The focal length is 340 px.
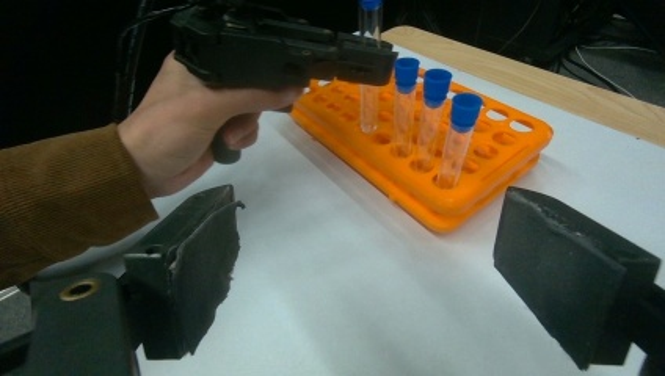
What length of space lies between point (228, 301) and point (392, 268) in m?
0.125

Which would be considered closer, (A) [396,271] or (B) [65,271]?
(A) [396,271]

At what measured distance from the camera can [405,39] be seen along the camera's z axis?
0.554m

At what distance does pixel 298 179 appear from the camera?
0.333 m

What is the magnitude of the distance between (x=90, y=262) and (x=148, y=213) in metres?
0.110

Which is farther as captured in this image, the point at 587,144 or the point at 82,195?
the point at 587,144

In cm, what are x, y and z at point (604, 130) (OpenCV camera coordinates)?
(25.9, -5.4, 32.1)

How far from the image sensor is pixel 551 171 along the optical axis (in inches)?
11.66

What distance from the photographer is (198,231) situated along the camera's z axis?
0.073m

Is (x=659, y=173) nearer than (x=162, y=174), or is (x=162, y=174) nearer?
(x=162, y=174)

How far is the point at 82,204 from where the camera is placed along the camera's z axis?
21.4cm

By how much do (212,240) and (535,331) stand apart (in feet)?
0.711

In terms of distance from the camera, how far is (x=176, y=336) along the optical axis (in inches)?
2.67

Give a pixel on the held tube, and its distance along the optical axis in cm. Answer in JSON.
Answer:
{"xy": [369, 108], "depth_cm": 27.7}

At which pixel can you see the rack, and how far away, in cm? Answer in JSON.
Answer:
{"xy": [485, 168], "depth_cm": 24.5}

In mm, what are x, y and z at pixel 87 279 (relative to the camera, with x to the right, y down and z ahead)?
(-45, 17, 62)

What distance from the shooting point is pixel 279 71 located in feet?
0.650

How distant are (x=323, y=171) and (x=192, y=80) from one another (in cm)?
15.8

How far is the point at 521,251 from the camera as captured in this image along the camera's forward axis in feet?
0.278
